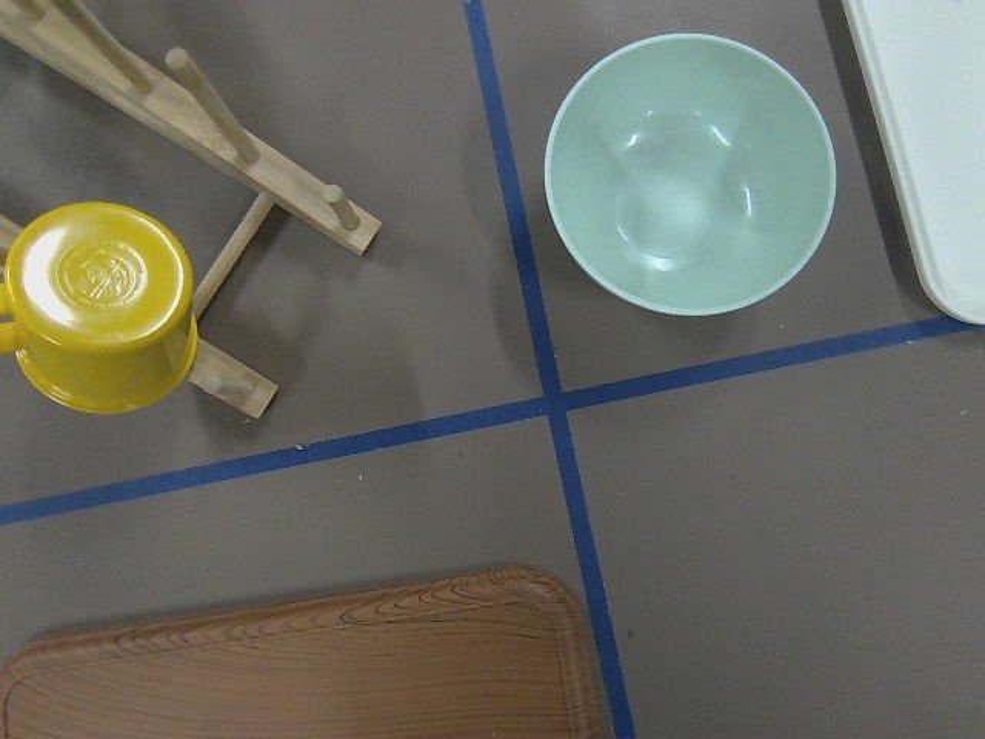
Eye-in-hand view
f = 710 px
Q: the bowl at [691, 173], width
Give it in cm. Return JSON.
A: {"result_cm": 13.3}
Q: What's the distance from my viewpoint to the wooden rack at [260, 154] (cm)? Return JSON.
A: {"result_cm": 35.6}
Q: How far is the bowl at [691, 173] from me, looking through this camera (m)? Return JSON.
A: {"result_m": 0.372}
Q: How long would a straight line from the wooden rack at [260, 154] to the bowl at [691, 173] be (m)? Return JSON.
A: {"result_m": 0.220}
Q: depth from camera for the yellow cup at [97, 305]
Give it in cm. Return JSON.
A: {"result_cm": 27.6}
